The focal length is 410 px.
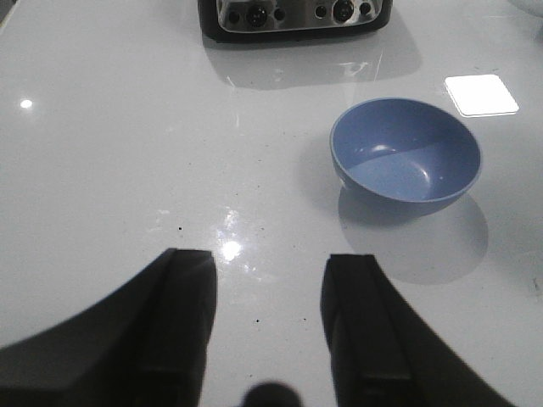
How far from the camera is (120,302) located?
86 mm

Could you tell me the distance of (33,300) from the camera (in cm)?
34.9

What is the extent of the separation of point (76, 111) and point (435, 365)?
0.518 meters

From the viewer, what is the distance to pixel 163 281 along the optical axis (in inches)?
3.86

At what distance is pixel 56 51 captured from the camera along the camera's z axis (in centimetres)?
58.9

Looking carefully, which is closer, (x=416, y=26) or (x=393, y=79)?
(x=393, y=79)

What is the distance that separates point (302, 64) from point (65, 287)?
0.388 m

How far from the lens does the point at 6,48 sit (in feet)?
1.956

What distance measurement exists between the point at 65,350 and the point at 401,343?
59 millimetres

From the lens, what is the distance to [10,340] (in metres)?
0.328

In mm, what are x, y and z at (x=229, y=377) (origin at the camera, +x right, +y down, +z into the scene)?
(-31, 142, 307)

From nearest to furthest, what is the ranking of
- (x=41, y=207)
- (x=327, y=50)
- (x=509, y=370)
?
1. (x=509, y=370)
2. (x=41, y=207)
3. (x=327, y=50)

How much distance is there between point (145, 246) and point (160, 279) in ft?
0.978

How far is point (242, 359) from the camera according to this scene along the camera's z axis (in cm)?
31.5

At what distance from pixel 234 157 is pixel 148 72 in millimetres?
200

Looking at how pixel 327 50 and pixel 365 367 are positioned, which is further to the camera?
pixel 327 50

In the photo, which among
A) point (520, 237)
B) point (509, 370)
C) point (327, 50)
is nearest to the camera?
point (509, 370)

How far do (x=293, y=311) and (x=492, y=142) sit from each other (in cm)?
29.4

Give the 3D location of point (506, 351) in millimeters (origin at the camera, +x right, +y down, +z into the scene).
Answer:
(176, 126, 316)

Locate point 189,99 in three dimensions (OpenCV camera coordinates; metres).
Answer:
(-0.102, -0.105, 0.515)

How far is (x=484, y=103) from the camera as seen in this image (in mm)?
501

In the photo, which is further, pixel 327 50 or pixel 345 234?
pixel 327 50

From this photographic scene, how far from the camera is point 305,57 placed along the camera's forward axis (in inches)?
22.41
